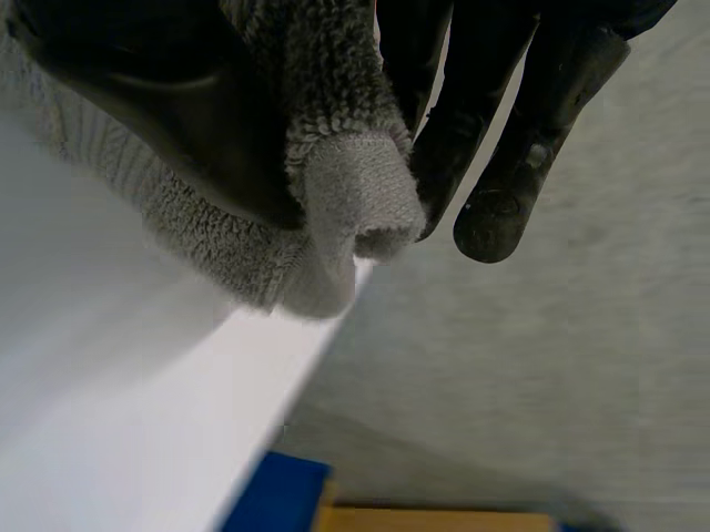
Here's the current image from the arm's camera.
measured depth of pixel (330, 401) (mm)	821
measured depth of pixel (506, 337) (mm)	665
measured depth of pixel (688, 171) (mm)	506
measured depth of pixel (611, 488) (mm)	726
measured depth of pixel (484, 388) (mm)	716
measured depth of pixel (189, 377) (mm)	250
range to pixel (531, 277) (mm)	613
pixel (484, 388)–pixel (688, 171) distance (mm)	417
